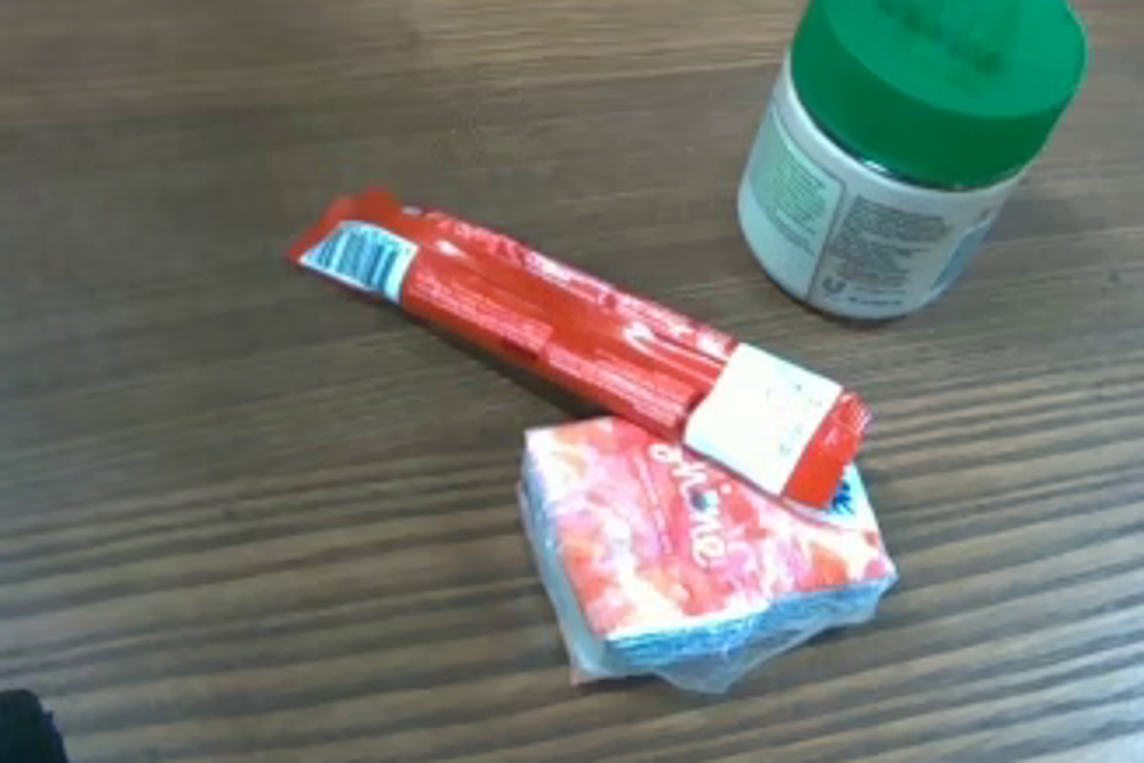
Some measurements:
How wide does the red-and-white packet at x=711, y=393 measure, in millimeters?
25mm

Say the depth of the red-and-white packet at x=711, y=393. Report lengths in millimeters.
252mm

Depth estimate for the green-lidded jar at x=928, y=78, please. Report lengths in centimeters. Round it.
25cm

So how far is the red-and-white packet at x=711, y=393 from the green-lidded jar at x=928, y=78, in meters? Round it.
0.08m

